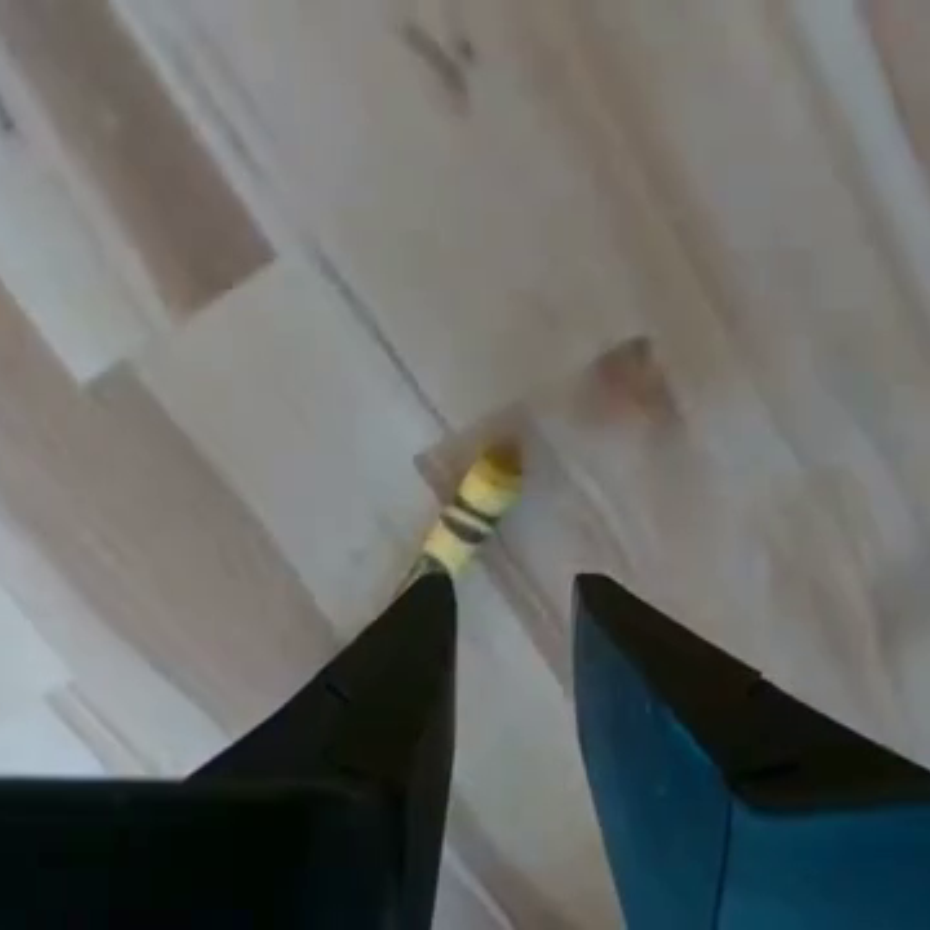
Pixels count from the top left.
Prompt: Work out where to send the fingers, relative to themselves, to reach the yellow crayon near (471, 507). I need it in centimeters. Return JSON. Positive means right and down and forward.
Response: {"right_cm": -0.6, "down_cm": -0.1, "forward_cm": 3.5}

